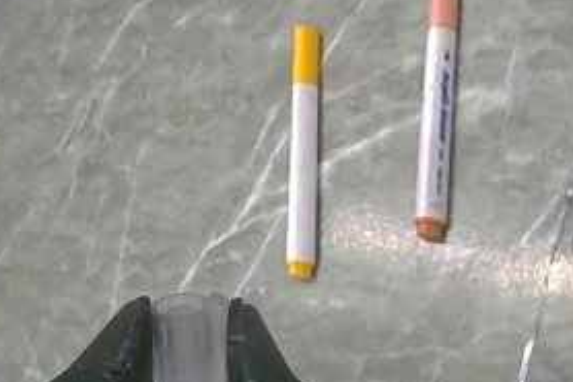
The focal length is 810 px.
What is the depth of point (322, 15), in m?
0.399
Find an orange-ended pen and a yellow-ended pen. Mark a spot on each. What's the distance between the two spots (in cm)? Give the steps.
Orange-ended pen: pixel (442, 36), depth ≈ 35.2 cm
Yellow-ended pen: pixel (299, 250), depth ≈ 36.9 cm
Gap in the image plane ≈ 11.1 cm
Depth gap = 36.9 − 35.2 = 1.7 cm
Straight-line distance = √(gap in the image plane² + depth gap²) = √(11.1² + 1.7²) = 11.2 cm
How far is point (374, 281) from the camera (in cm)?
35.4
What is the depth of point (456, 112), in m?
0.349
